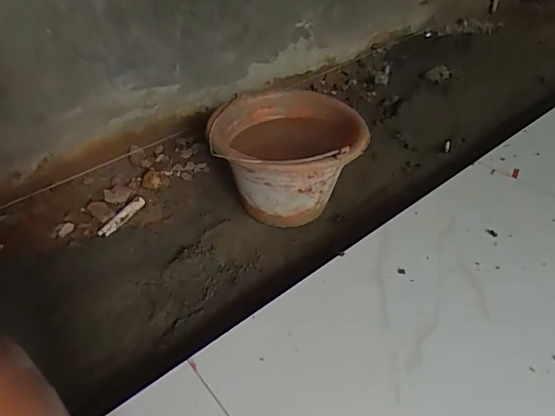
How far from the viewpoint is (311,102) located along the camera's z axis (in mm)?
774

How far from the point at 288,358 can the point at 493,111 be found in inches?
28.16

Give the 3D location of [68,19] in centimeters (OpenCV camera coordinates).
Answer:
(-35.2, -32.0, 75.9)

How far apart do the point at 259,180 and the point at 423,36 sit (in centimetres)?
85.6

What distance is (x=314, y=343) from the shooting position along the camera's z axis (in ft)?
1.74

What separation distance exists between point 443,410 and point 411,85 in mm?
875

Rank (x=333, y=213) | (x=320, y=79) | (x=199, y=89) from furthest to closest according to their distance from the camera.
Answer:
1. (x=320, y=79)
2. (x=199, y=89)
3. (x=333, y=213)

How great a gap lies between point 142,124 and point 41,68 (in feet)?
0.69

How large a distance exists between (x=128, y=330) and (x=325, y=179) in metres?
0.36

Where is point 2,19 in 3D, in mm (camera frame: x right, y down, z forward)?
(-436, -300, 717)

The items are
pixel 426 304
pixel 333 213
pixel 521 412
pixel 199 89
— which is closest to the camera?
pixel 521 412

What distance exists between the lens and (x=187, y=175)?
91.5 centimetres

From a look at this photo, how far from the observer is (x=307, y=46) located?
110.0 cm

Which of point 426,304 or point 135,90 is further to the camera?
point 135,90

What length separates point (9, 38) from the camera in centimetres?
73.5

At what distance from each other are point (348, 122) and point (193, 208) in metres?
0.32

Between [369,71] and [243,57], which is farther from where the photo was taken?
[369,71]

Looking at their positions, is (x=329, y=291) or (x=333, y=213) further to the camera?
(x=333, y=213)

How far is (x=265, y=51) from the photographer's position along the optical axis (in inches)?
40.53

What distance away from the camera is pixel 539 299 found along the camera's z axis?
53.3 centimetres

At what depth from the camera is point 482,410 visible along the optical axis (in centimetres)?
44.3

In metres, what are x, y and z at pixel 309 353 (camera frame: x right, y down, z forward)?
(0.038, 0.172, 0.520)

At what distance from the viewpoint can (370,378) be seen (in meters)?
0.49
